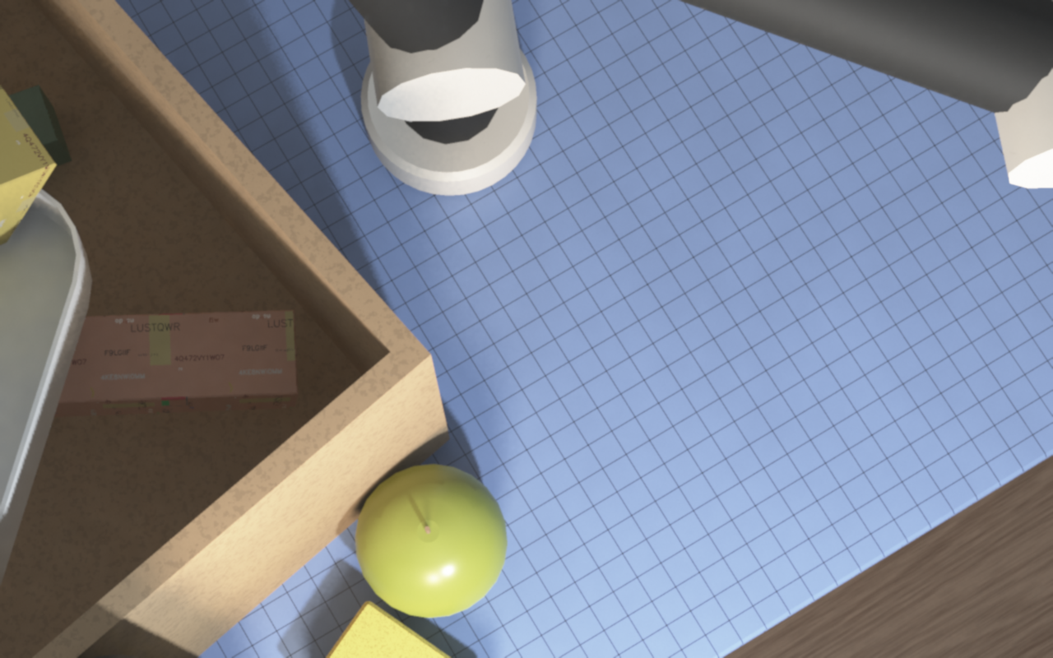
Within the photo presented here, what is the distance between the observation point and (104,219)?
124.0 cm

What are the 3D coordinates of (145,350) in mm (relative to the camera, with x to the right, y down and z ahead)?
(-193, 11, 1119)

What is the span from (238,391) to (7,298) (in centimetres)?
12.5

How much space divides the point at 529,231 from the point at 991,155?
0.26m

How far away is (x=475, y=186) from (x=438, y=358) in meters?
0.10

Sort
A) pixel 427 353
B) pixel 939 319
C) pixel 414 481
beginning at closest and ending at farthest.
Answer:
pixel 427 353 < pixel 414 481 < pixel 939 319

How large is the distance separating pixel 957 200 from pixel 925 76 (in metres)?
0.36

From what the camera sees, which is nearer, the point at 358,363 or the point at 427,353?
the point at 427,353

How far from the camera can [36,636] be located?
3.900ft

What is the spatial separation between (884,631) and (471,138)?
78.0cm

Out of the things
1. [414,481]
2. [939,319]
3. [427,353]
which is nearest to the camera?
[427,353]

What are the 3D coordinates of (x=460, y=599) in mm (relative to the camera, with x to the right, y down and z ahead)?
(-34, 139, 1141)

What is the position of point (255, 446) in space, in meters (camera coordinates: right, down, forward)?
(-0.148, 0.064, 1.211)

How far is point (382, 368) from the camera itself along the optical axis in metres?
1.00

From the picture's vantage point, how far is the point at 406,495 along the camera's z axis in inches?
44.82

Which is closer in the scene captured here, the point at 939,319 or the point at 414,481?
the point at 414,481

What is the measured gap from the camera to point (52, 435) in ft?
3.98

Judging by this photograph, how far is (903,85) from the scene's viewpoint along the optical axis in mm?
1258

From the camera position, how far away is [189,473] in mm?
1208

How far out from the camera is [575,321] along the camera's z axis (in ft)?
4.03

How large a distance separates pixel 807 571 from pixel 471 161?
288 millimetres

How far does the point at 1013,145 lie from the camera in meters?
0.91
